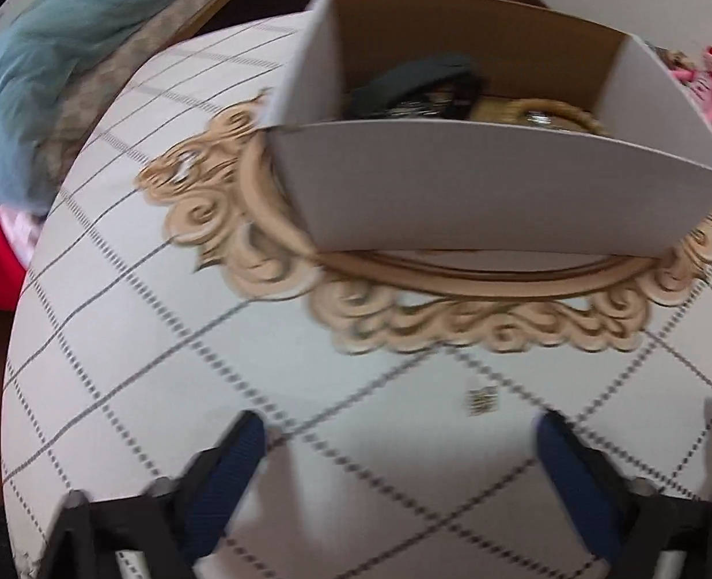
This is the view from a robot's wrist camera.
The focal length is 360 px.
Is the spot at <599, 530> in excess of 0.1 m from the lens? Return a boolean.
false
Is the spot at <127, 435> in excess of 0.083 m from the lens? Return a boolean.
true
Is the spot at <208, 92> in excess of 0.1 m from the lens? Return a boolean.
true
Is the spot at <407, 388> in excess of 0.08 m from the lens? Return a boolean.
true
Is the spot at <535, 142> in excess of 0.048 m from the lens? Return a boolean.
true
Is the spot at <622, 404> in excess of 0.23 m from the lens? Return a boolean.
false
